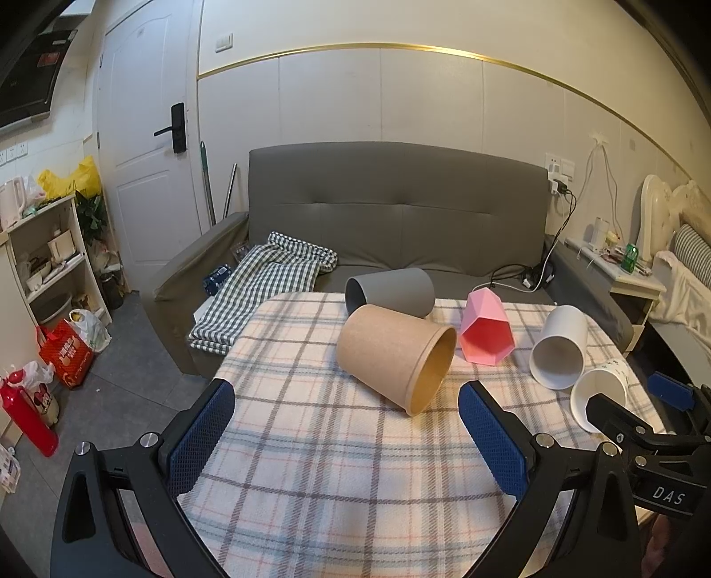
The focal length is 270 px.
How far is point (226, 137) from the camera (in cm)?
92.6
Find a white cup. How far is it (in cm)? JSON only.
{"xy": [556, 362], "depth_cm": 25.8}
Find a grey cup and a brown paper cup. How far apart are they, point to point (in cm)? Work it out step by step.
Grey cup: at (405, 291), depth ~ 32.1 cm
Brown paper cup: at (398, 354), depth ~ 20.9 cm
Difference across the image ~ 6.2 cm
Depth difference = 32.1 - 20.9 = 11.2 cm
Distance = sqrt(difference across the image**2 + depth difference**2) = sqrt(6.2**2 + 11.2**2) = 12.8 cm
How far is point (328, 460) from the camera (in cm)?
19.9
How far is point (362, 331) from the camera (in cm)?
23.9
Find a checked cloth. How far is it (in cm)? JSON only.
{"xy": [282, 266], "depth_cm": 83.1}
